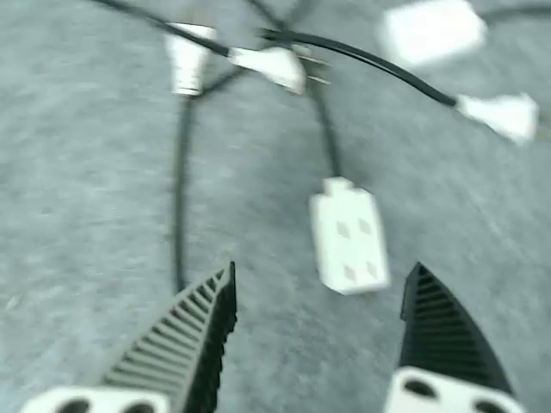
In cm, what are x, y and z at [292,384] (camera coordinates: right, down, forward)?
(1.0, 9.5, 20.9)

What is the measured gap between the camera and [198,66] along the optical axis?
0.22 meters

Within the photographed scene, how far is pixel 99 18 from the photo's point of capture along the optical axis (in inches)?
9.05

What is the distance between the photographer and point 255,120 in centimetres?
22.6

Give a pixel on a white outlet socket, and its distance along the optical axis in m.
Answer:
(349,240), 0.201 m

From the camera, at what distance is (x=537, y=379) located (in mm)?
216

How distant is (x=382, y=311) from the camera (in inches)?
8.55

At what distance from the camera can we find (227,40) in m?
0.23

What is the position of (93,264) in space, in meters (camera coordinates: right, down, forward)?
(-0.098, 0.031, 0.213)

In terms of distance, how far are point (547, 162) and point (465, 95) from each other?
63mm

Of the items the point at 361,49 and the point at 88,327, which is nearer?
the point at 88,327

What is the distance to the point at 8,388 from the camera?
0.665 feet

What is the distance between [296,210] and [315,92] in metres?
0.07

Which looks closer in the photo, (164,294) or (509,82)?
(164,294)

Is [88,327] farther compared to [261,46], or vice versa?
[261,46]

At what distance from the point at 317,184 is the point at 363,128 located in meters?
0.04

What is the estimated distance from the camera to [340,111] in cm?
22.9

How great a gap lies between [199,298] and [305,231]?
0.12m
